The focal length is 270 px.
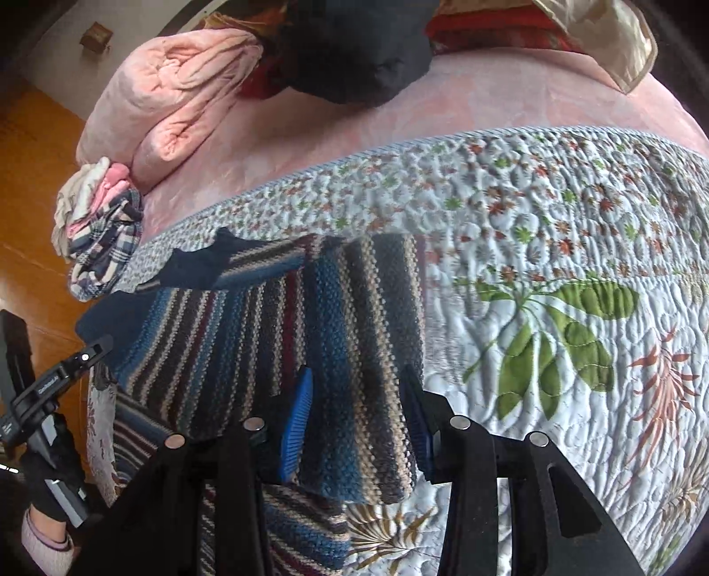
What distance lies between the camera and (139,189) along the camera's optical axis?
60.0cm

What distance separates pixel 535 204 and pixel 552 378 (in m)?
0.12

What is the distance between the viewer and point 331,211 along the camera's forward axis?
0.829 feet

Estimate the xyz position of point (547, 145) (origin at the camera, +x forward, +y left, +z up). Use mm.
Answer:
(166, -171, 139)

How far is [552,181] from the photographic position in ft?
0.52

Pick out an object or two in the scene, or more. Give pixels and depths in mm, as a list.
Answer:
- floral quilt (554, 231): 150 mm

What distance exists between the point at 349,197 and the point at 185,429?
0.26 meters

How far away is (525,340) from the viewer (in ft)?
0.47

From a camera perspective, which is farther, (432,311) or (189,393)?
(189,393)

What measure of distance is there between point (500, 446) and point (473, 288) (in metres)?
0.12

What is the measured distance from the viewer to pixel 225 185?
38.7 cm

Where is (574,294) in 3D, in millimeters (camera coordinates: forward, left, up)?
(135, -143, 5)

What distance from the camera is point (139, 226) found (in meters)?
0.55

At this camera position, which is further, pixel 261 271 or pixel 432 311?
pixel 261 271

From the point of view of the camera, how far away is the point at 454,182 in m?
0.20

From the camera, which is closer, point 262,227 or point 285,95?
point 262,227

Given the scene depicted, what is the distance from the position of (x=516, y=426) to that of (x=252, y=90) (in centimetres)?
81.0

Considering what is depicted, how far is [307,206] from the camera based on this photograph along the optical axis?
27.2cm
